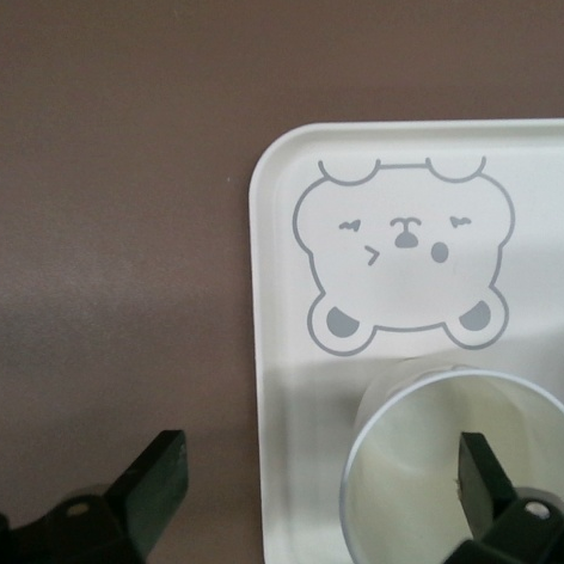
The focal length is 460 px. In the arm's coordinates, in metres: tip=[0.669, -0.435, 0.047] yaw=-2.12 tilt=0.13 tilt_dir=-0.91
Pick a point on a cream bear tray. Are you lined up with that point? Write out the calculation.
Cream bear tray: at (537, 250)
Where the gripper would land: (324, 421)
Gap right in the picture ≈ 0.102 m
Gap up in the picture ≈ 0.077 m
Picture right, in the arm's axes = (cos(yaw), sin(yaw)) = (cos(-2.12), sin(-2.12)) = (-0.522, -0.853)
Picture up, in the arm's axes = (-sin(yaw), cos(yaw)) = (0.853, -0.522)
Move = gap right × picture right + gap up × picture up = 0.102 × (-0.522, -0.853) + 0.077 × (0.853, -0.522) = (0.012, -0.127) m
New position = tip + move = (0.669, -0.435) + (0.012, -0.127) = (0.681, -0.562) m
Length of the move = √(0.012² + (-0.127)²) = 0.128 m
Lined up (within 0.02 m)? 0.128 ≥ 0.02, so no
